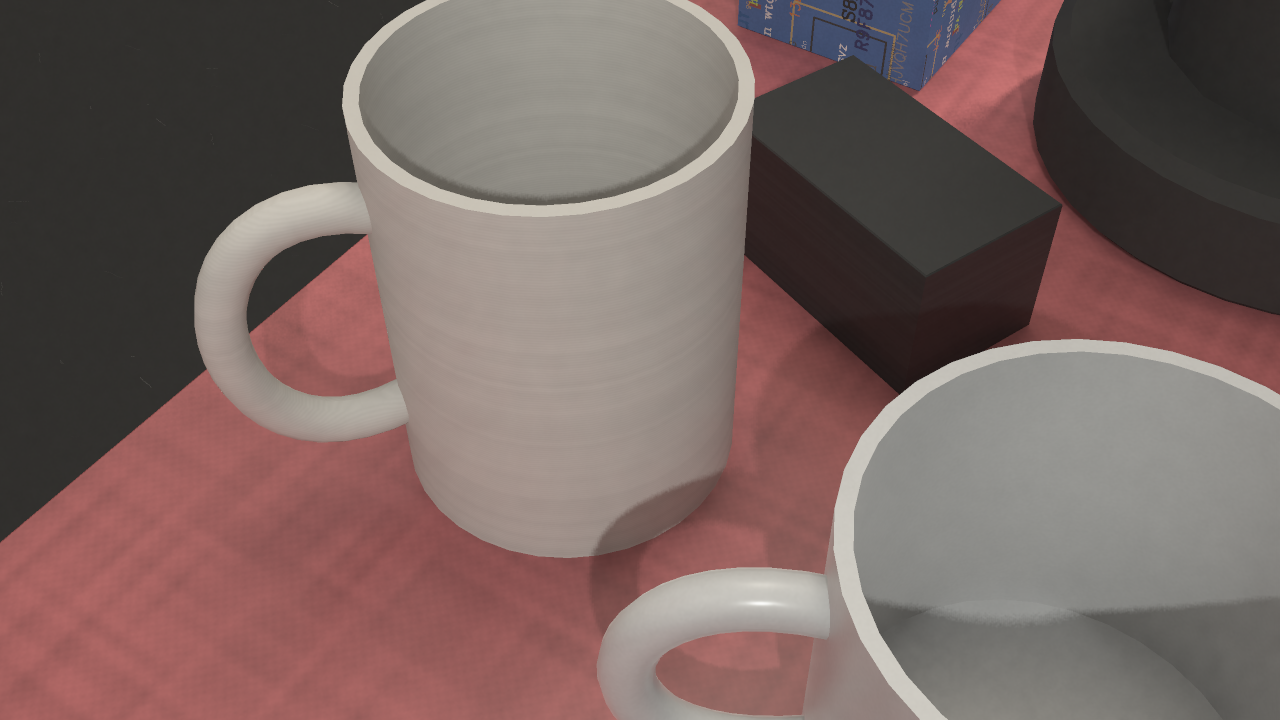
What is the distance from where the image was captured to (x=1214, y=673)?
0.27 m

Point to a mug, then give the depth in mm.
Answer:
[529, 308], 248 mm

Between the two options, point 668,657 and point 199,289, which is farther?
point 668,657

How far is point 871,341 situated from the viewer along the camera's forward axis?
336mm

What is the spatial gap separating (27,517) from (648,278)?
1.38 metres

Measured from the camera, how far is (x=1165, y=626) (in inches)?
10.83

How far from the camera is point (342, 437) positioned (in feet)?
0.97

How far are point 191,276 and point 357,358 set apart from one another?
144.8 cm

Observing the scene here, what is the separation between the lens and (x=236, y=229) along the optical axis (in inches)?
10.01

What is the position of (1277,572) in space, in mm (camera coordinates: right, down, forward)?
(112, 37, 243)

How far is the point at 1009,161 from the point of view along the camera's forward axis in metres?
0.40

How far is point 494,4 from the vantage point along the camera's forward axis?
0.28 m

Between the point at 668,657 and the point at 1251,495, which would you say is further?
the point at 668,657

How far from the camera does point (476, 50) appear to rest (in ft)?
0.95

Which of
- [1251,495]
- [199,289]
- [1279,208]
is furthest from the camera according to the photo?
[1279,208]

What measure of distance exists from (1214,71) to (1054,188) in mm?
53

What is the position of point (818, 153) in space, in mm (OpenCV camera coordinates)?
(43, -50, 336)

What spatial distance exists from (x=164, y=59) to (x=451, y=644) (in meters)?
1.92
